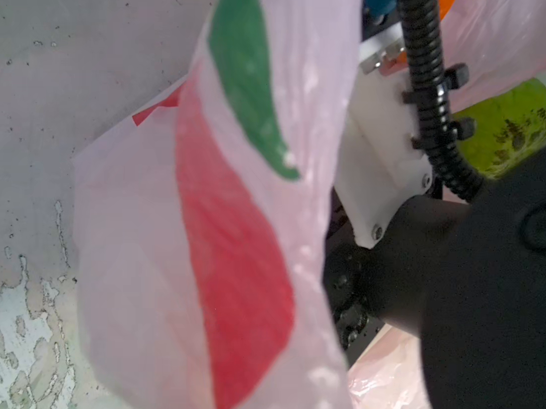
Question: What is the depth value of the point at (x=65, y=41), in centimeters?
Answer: Roughly 25.1 cm

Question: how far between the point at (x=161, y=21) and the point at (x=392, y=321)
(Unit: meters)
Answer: Roughly 0.247 m

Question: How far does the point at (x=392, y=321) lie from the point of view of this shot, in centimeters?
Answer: Roughly 12.5 cm

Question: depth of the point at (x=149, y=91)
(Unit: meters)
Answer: Roughly 0.257 m

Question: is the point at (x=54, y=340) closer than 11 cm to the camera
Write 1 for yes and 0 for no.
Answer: 0

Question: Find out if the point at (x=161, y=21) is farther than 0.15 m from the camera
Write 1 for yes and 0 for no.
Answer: 1

